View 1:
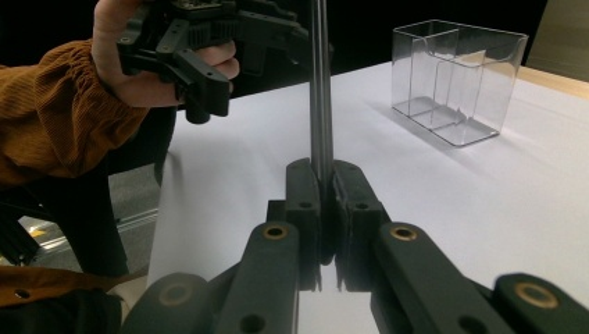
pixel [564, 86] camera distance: 42.8cm.
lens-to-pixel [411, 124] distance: 36.7cm.
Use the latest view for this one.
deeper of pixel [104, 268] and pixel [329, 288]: Pixel [104, 268].
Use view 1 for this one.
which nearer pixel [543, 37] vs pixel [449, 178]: Pixel [449, 178].
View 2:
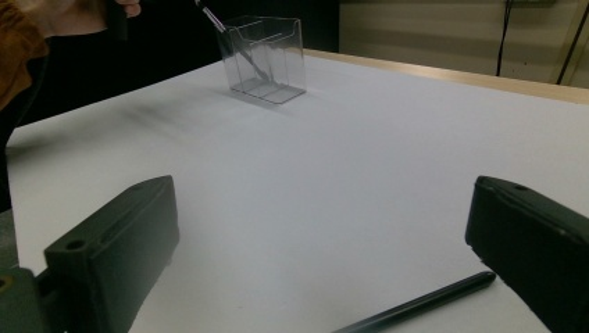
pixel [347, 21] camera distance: 168.1cm.
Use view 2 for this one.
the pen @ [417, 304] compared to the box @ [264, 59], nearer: The pen.
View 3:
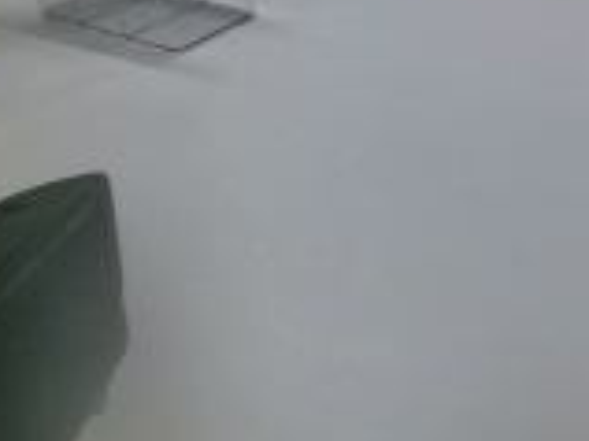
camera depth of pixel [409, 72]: 37.0cm.
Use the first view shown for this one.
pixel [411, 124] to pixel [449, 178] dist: 10.9cm.
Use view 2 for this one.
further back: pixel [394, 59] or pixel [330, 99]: Pixel [394, 59].
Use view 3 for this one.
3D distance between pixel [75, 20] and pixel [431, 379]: 33.6cm.
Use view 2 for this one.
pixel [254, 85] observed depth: 43.8cm.
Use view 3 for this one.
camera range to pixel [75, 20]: 47.1cm.
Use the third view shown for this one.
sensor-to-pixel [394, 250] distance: 26.6cm.
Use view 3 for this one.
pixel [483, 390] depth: 21.1cm.
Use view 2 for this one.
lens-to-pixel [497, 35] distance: 125.2cm.
